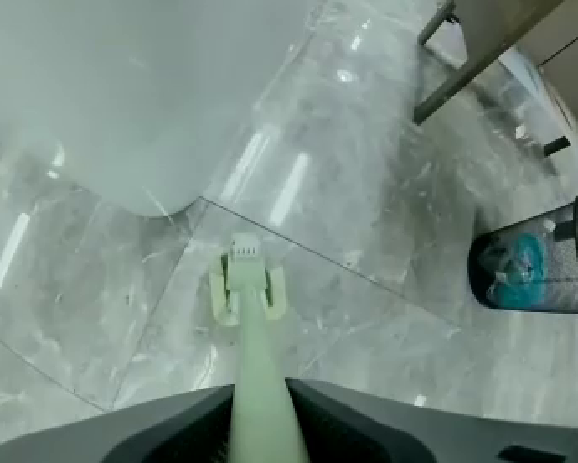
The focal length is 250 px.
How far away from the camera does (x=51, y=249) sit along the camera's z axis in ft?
1.073

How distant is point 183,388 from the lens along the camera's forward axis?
33.6 cm

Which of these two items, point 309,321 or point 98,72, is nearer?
point 98,72

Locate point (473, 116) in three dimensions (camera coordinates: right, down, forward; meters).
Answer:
(0.590, -0.372, 0.698)

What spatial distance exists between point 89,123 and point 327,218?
0.387 metres

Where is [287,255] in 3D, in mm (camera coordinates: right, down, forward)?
(-3, 42, 432)

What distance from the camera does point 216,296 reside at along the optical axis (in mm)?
288

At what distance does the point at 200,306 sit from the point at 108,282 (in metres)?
0.160

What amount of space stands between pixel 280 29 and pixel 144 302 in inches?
19.45

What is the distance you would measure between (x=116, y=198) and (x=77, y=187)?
109 millimetres

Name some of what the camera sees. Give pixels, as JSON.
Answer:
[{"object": "white bathtub", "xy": [96, 10]}]

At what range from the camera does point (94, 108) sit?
150 millimetres

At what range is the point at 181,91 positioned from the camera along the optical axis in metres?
0.205

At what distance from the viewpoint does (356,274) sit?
0.459m

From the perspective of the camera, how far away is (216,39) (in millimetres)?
203

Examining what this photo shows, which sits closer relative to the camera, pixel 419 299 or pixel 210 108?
pixel 210 108

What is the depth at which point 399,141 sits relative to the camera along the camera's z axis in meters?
0.566

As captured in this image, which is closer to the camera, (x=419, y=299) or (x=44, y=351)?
(x=44, y=351)
